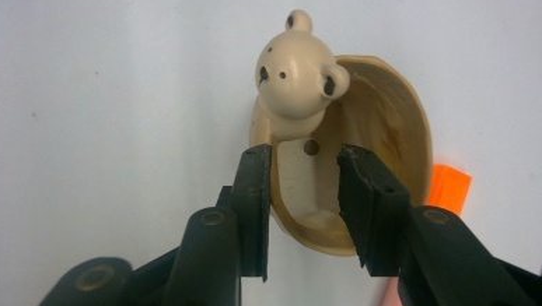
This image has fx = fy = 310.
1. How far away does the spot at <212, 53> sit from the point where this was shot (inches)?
7.4in
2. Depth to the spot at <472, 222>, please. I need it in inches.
7.7in
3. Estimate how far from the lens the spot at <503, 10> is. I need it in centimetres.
20.7cm
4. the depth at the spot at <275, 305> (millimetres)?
180mm
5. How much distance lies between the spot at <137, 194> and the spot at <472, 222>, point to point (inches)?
8.3in
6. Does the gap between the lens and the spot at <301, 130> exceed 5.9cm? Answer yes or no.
Yes
